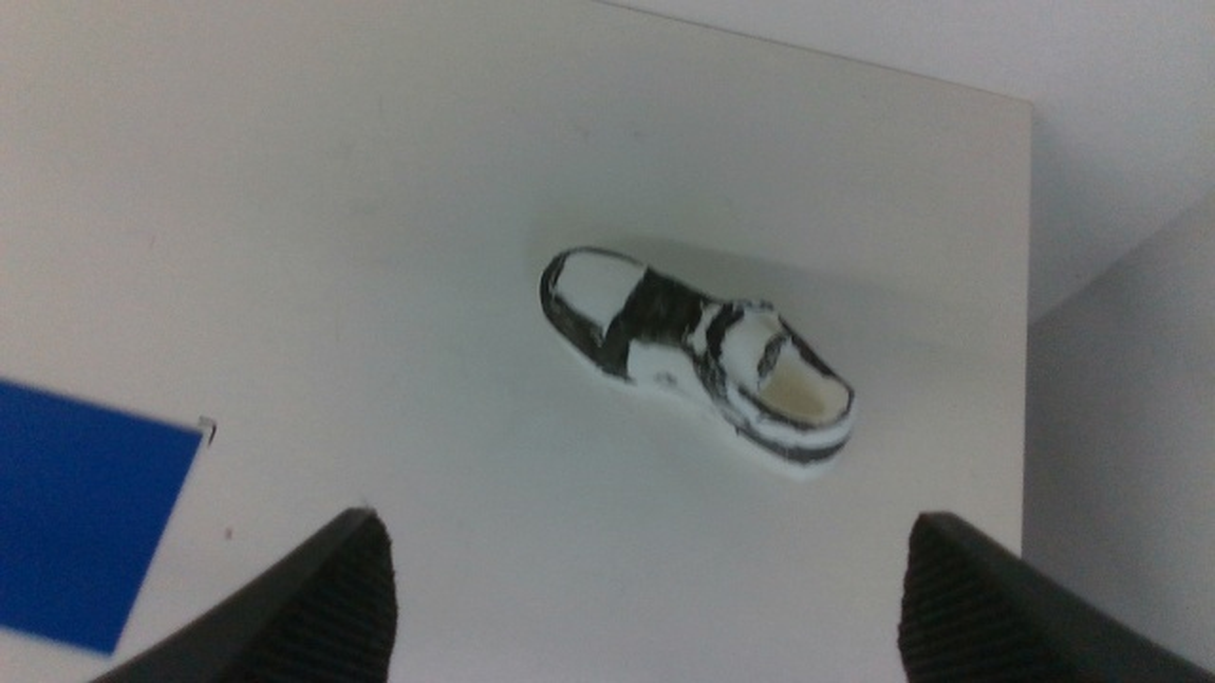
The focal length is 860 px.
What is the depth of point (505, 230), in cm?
46.5
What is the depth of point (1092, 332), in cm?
64.3
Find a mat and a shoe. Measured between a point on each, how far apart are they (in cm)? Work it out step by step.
Mat: at (78, 513), depth ~ 38.8 cm
Shoe: at (697, 355), depth ~ 38.2 cm
Gap in the image plane ~ 28.7 cm
Depth gap = 38.8 - 38.2 = 0.6 cm
Total distance = sqrt(gap in the image plane**2 + depth gap**2) = sqrt(28.7**2 + 0.6**2) = 28.7 cm
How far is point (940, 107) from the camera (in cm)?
52.2
